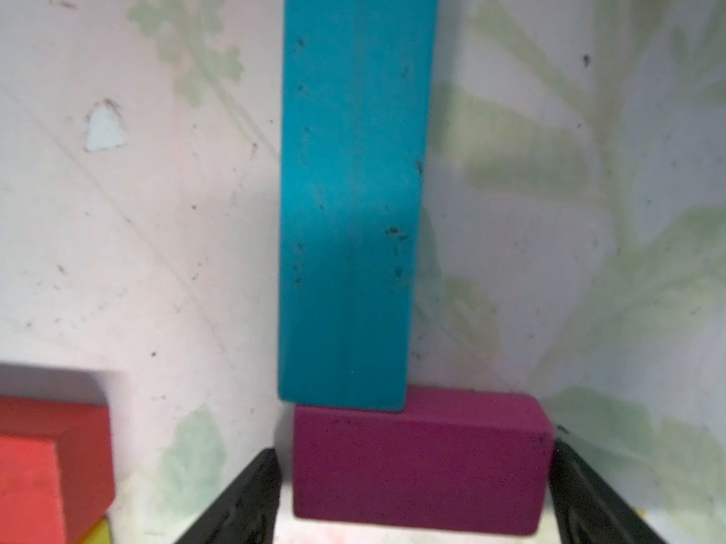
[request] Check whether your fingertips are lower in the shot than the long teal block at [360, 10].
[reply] Yes.
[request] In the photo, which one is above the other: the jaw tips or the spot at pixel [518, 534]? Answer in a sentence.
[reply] The jaw tips appear above the spot at pixel [518, 534] in the photo.
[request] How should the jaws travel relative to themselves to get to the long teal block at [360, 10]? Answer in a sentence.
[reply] Getting the fingertips onto the long teal block at [360, 10] requires moving 0.9 centimetres to the left, 9.8 centimetres up and 1.6 centimetres forward.
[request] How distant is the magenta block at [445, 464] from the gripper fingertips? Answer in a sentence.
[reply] The distance from the fingertips to the magenta block at [445, 464] is 2.0 centimetres.
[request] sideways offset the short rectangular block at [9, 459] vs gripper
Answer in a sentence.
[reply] I need to move sideways to line up with the short rectangular block at [9, 459], and the move is 9.4 centimetres to the left.
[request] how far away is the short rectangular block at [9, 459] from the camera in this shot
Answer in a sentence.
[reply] In this image, the depth of the short rectangular block at [9, 459] is roughly 8.2 centimetres.
